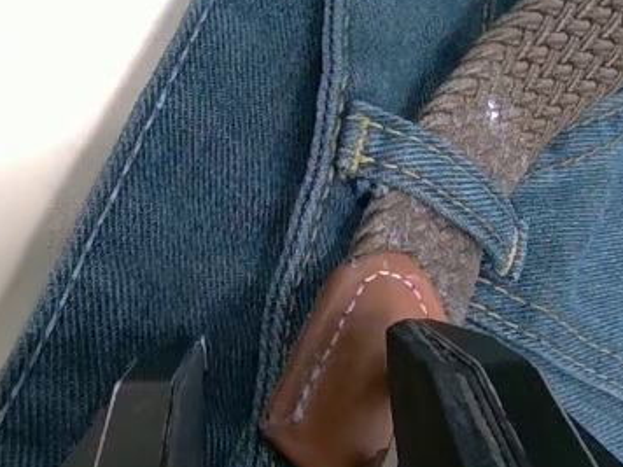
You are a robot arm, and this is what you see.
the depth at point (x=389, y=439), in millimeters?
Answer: About 103mm from the camera.
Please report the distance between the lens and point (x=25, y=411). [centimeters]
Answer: Its depth is about 9.0cm.
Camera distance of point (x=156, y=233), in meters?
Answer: Close to 0.105m.
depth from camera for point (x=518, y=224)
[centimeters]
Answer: The depth is 13.6cm.
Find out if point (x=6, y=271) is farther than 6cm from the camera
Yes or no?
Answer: Yes
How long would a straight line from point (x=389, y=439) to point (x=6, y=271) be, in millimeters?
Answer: My estimate is 63mm.
